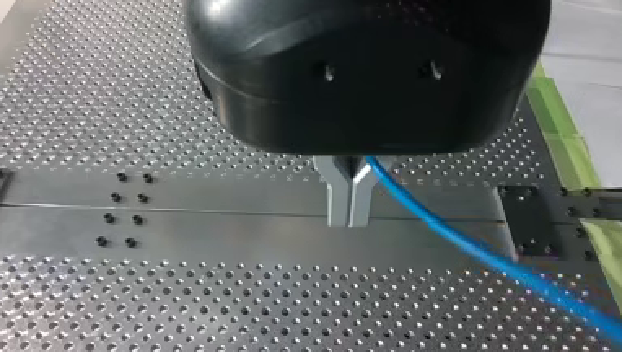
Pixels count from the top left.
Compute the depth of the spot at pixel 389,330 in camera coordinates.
18.8 in
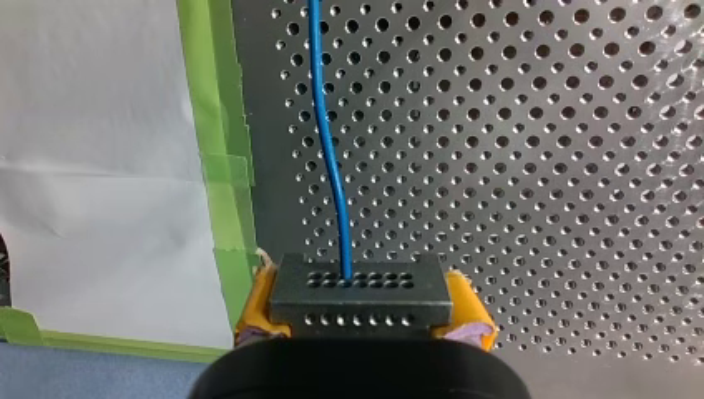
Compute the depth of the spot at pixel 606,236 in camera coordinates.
14.5 in
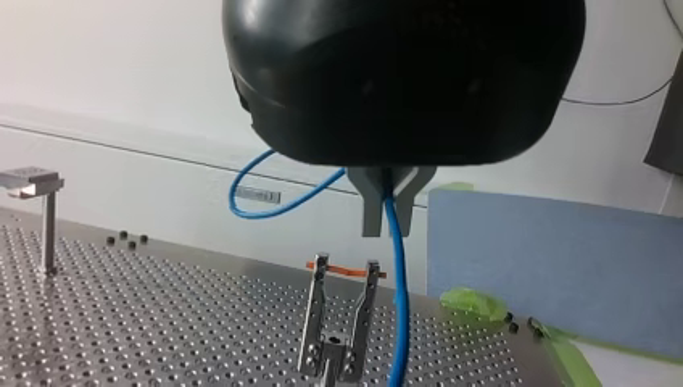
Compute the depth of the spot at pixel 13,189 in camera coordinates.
18.4 in
